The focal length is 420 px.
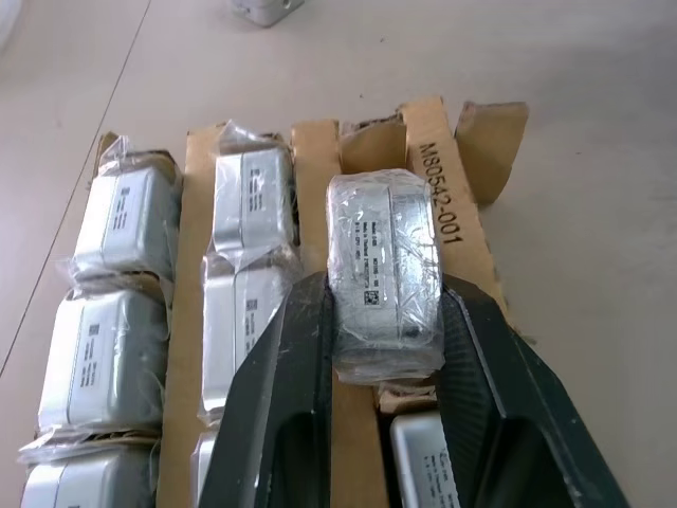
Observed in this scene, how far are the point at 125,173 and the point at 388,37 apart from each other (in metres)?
0.163

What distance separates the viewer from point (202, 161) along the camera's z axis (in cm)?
16.5

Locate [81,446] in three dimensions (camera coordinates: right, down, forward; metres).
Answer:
(-0.068, 0.050, 0.108)

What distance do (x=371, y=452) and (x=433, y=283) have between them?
4.9 centimetres

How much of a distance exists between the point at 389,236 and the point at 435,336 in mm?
23

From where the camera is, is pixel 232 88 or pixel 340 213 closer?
pixel 340 213

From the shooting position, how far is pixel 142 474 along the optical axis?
112 millimetres

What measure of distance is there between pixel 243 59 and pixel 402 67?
0.089m

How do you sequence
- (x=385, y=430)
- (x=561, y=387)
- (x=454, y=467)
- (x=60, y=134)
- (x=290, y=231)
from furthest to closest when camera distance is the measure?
(x=60, y=134)
(x=290, y=231)
(x=385, y=430)
(x=454, y=467)
(x=561, y=387)

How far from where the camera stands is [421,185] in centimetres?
10.4

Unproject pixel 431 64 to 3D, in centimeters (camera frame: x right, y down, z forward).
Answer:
(4.9, -10.3, 22.2)

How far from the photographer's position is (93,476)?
0.104 m

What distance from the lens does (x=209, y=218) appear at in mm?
150

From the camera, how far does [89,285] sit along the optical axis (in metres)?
0.131

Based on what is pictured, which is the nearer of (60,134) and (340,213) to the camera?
(340,213)

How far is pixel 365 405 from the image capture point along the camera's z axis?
0.109 meters

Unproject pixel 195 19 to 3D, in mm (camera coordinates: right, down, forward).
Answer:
(-89, -146, 254)

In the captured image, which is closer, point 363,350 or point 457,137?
point 363,350

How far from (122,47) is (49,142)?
7.8cm

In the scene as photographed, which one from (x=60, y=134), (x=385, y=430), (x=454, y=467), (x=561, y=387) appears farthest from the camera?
(x=60, y=134)

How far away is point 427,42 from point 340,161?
0.394ft

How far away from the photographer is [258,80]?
0.739ft

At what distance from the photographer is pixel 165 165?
0.157m
